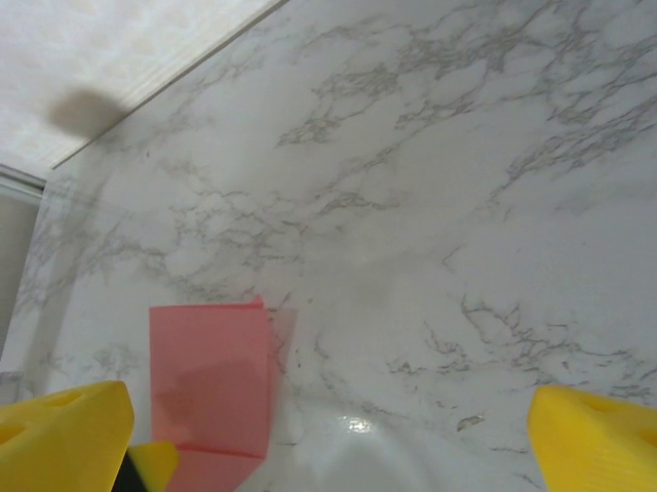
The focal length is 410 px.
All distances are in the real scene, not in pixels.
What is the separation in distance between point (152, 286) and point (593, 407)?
0.402 metres

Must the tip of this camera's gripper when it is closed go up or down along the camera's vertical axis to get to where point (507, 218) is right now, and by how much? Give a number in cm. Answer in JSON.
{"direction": "up", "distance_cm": 5.3}

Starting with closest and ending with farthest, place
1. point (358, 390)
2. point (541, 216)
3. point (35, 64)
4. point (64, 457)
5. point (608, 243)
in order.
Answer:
point (64, 457)
point (608, 243)
point (541, 216)
point (358, 390)
point (35, 64)

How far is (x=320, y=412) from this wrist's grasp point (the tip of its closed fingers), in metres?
0.175

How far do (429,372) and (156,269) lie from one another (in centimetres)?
30.4

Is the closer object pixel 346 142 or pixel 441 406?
pixel 441 406

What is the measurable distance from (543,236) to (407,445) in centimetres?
13.3

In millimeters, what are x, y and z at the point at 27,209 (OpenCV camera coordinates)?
(-551, -73, 732)

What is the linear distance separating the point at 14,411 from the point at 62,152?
724mm

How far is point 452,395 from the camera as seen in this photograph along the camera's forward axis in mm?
212

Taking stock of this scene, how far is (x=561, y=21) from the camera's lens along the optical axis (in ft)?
0.765

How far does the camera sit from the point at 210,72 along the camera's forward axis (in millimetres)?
460

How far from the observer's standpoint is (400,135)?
27.8cm

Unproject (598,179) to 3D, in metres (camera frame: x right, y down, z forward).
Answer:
(0.135, -0.035, 0.199)

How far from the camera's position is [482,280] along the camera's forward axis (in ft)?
0.718

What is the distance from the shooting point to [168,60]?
1.595ft

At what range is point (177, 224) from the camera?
1.353ft

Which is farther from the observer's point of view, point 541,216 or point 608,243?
point 541,216

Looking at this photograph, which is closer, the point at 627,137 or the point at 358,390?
the point at 627,137

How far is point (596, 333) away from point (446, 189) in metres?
0.111

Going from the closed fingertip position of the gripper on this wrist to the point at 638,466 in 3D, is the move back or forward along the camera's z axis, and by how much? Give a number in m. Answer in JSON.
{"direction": "back", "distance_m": 0.031}

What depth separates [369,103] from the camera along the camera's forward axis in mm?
304

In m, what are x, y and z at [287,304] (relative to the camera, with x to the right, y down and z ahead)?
(-0.029, 0.041, 0.295)

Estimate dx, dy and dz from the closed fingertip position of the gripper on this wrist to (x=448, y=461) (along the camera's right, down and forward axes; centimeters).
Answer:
(6.0, 7.2, 11.1)

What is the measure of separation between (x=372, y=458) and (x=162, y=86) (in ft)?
1.665

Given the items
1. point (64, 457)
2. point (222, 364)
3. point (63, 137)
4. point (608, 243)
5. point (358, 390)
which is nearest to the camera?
point (64, 457)

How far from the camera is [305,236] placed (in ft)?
0.999
